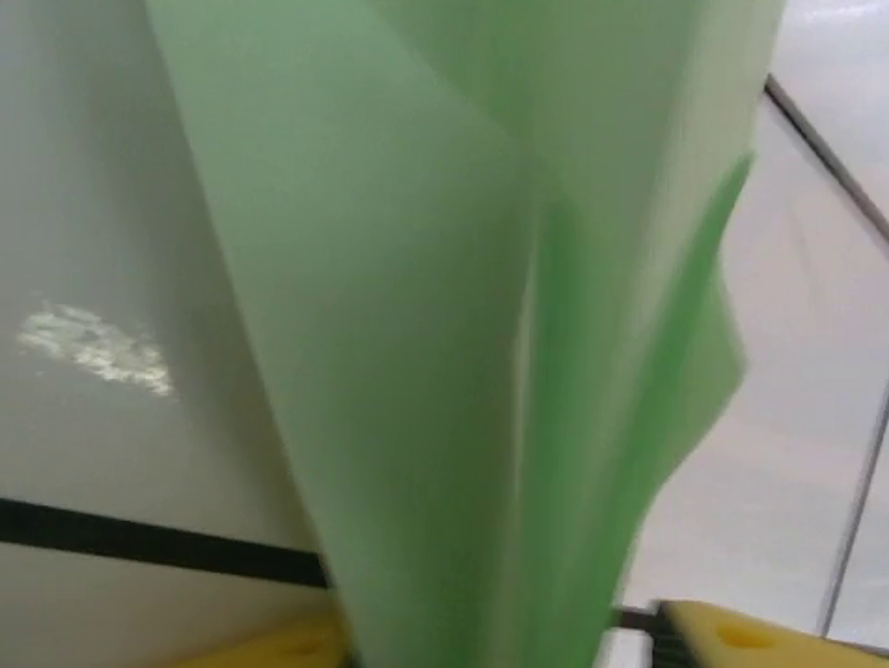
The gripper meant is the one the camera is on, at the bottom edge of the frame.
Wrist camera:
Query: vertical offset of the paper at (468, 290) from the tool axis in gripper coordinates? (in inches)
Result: The gripper should go 1.6 inches up.
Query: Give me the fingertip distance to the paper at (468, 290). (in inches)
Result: About 1.8 inches straight-line.
